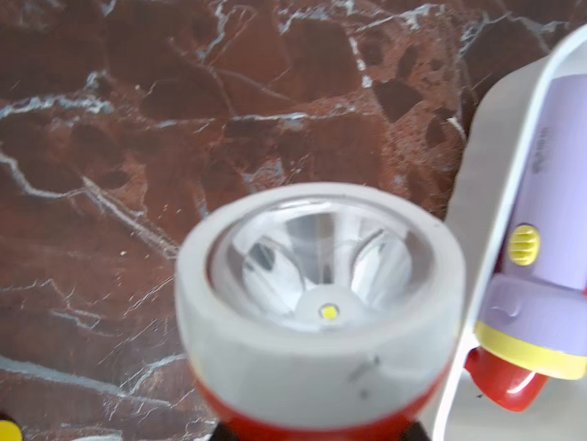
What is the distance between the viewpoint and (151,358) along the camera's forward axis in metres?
0.214

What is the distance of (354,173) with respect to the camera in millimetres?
209

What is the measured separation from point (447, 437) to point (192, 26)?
0.896 feet

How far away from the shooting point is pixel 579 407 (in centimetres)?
23.6

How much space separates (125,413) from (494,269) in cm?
22.2

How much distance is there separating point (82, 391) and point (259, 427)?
197 mm

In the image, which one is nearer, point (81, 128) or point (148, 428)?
point (81, 128)

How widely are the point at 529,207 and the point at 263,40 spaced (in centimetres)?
15.7

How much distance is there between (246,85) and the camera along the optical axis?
195 mm

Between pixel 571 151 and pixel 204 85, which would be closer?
pixel 571 151

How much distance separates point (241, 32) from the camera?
19.0 centimetres

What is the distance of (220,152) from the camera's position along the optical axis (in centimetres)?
19.9

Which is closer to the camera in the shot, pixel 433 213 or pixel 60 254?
pixel 60 254

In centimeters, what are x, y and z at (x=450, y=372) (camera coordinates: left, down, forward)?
(-7.7, 6.9, 16.3)

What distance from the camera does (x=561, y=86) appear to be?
14.1cm

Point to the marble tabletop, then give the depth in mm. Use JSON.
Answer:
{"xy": [45, 123], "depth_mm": 188}

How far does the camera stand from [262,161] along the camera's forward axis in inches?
7.97

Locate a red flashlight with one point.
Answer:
[319, 281]

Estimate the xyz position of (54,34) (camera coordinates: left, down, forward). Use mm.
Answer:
(119, -88, 182)
